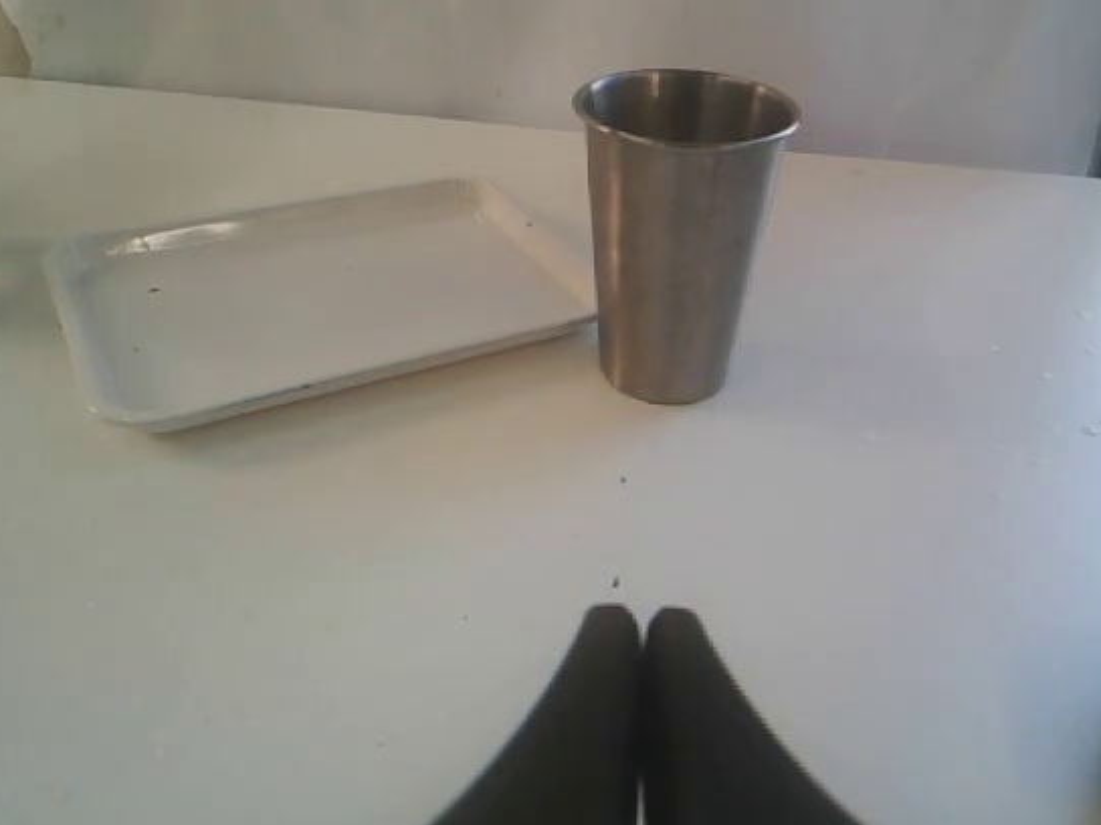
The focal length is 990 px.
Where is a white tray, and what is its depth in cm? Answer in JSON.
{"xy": [221, 318], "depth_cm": 49.9}
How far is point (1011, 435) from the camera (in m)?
0.45
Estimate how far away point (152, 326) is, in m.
0.49
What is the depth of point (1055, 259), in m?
0.60
